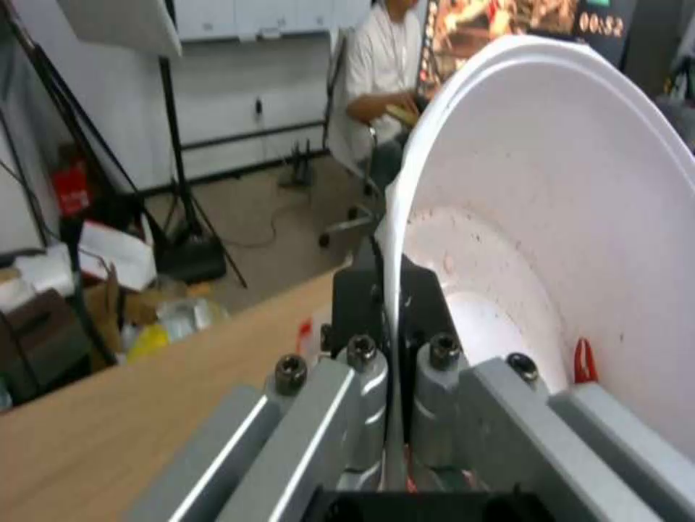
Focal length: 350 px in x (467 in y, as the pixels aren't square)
How far back from the lens is the spot at pixel (435, 377)?
0.09 metres
How far back from the lens is the spot at pixel (194, 113)?
2.58 metres
How far back from the lens is the spot at pixel (476, 257)?
0.22 metres
How far back from the lens is the spot at pixel (302, 151)?
3.18 metres
